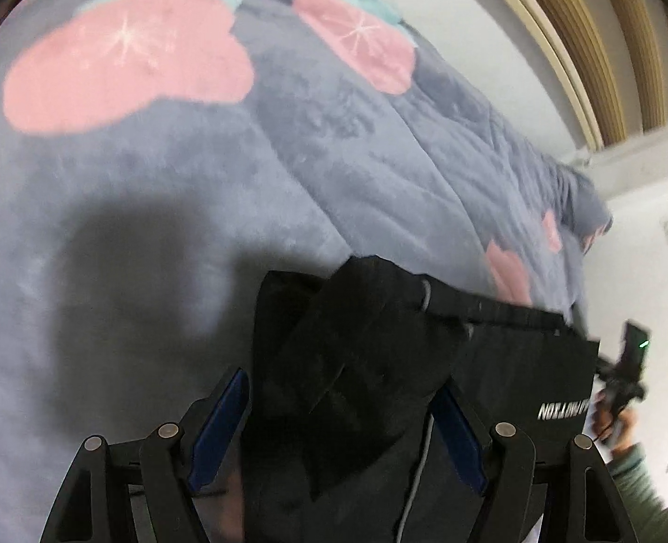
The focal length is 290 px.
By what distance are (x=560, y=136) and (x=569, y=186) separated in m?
0.156

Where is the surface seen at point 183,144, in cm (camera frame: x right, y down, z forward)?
(-9.8, -8.4, 15.8)

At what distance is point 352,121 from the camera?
0.261 m

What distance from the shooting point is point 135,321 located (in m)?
0.125

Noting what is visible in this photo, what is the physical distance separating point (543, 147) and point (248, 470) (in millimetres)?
993

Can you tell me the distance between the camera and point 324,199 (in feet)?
0.721

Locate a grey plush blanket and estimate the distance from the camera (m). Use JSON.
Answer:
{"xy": [158, 184], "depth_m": 0.145}

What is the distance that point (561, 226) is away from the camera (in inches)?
26.21

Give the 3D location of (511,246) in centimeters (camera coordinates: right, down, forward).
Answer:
(29.5, -4.6, 42.1)

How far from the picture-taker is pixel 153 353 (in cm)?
12.8

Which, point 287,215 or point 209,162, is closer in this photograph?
point 209,162

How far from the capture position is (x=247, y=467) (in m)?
0.125

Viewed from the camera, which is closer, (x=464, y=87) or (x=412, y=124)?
(x=412, y=124)

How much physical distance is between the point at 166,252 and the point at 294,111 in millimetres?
158

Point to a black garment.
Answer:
[369, 348]

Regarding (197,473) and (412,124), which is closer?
(197,473)

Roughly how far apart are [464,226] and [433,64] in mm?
297

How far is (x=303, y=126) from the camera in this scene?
22.3cm

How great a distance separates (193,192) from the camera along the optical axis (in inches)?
6.23
